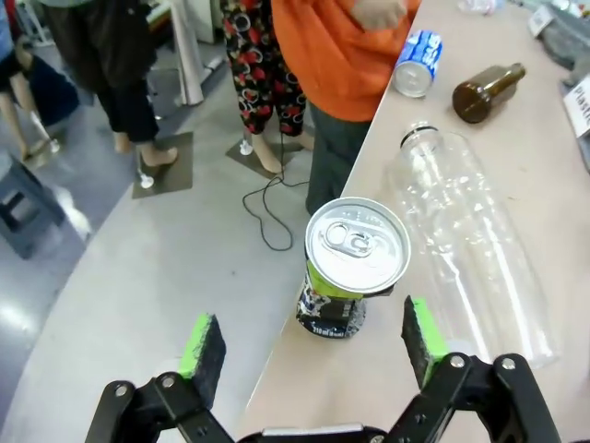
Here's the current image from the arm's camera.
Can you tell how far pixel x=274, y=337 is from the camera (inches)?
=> Pixel x=274, y=337 appears at a camera distance of 43.2 in.
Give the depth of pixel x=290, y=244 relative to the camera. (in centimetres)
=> Relative to the camera, pixel x=290, y=244 sits at a depth of 127.4 cm.
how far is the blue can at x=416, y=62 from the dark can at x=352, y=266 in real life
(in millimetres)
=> Between the dark can at x=352, y=266 and the blue can at x=416, y=62, the distance is 320 mm.
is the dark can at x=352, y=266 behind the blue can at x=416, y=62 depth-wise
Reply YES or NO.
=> NO
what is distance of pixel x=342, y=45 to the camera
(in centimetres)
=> Pixel x=342, y=45 appears at a camera distance of 55.2 cm.
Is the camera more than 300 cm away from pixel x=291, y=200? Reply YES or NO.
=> NO
